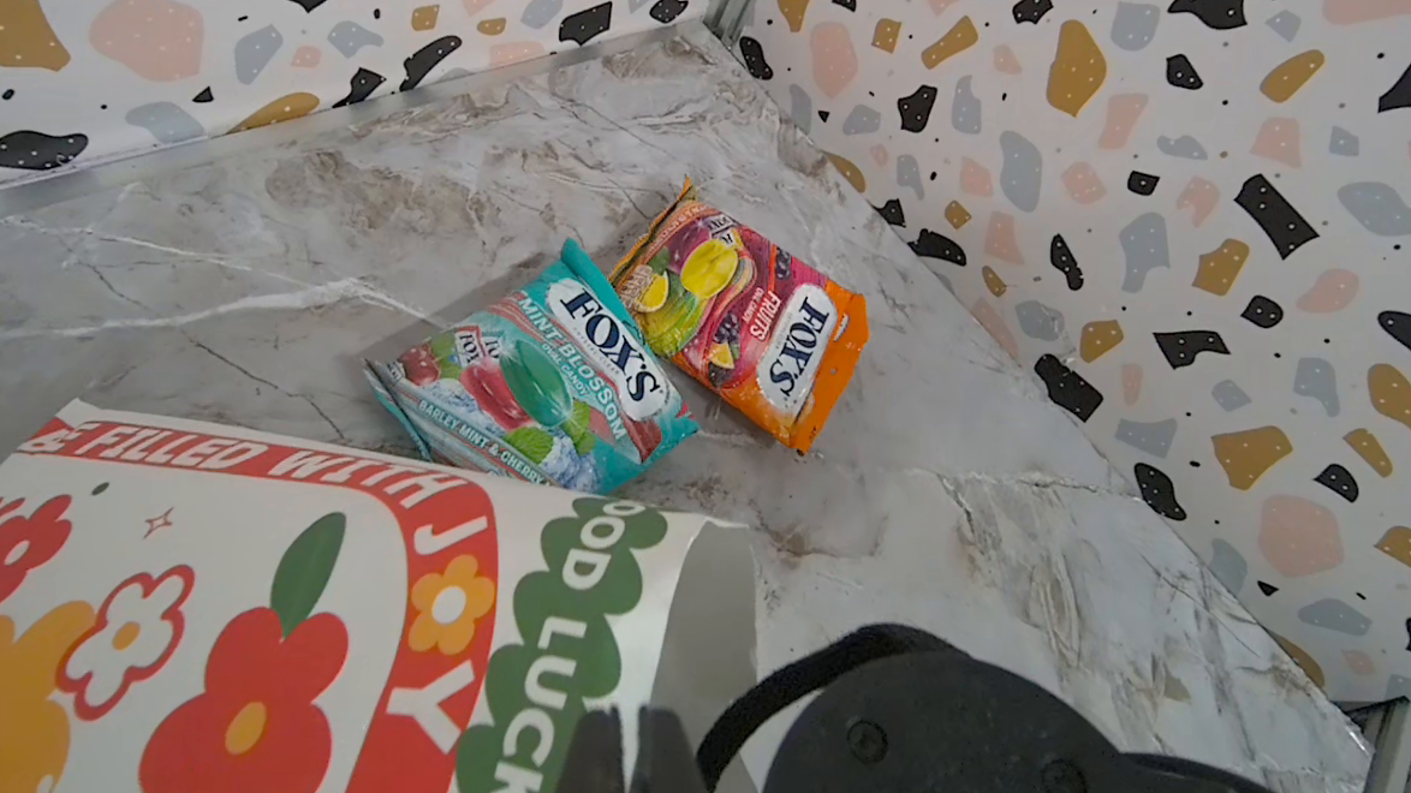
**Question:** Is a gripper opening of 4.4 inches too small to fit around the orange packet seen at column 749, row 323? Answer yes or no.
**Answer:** yes

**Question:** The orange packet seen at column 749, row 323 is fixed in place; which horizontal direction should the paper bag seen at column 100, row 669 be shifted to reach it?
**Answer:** right

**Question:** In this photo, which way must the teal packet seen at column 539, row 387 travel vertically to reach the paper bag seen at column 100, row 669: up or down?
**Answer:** down

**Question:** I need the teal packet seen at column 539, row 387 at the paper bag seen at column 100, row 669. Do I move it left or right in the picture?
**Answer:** left

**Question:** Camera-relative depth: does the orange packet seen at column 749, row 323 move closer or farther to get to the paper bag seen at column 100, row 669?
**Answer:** closer

